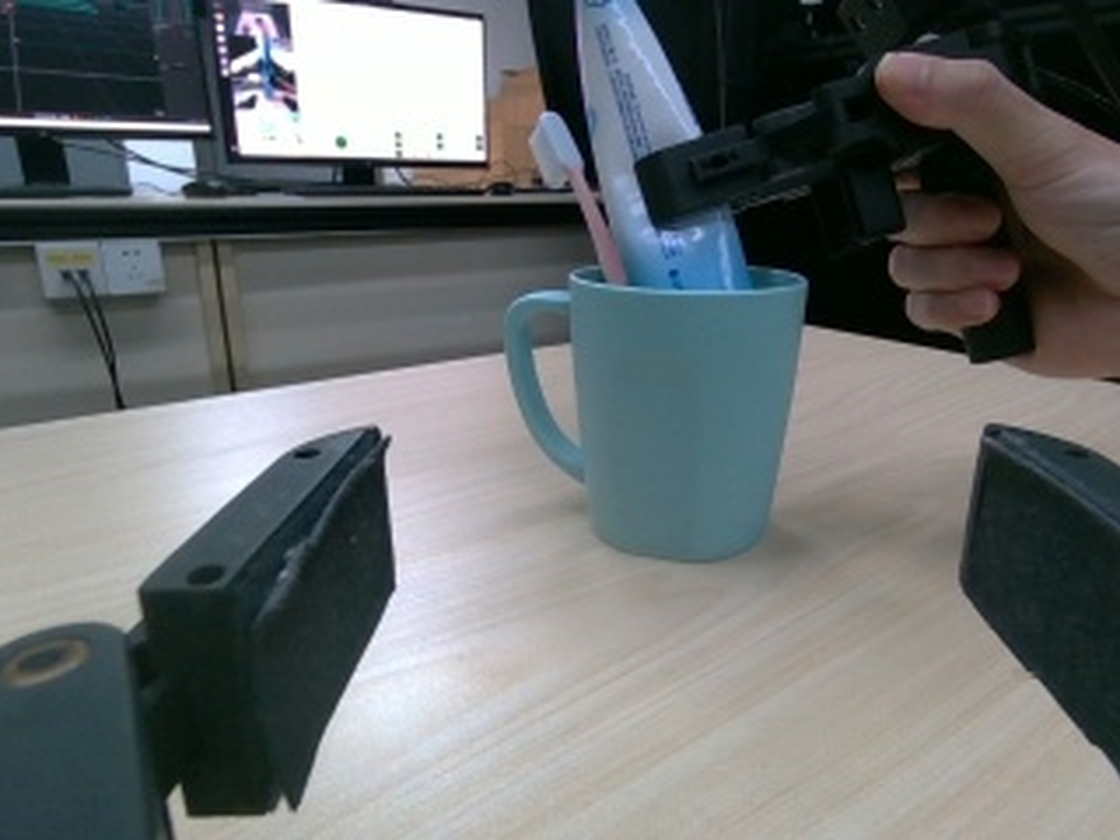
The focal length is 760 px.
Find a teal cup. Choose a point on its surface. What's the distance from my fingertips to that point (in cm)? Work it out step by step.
Where the fingertips would meet: pixel (667, 470), depth ≈ 11.4 cm
Teal cup: pixel (680, 355), depth ≈ 25.2 cm
Forward = object depth - fingertip depth = 25.2 - 11.4 = 13.8 cm
Right of the fingertips ≈ 1.6 cm
Down from the fingertips ≈ -2.9 cm
Distance = √(forward² + right² + down²) = √(13.8² + 1.6² + (-2.9)²) = 14.2 cm
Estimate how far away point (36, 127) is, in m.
1.394
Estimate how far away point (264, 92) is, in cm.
157.0
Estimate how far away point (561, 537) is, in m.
0.302
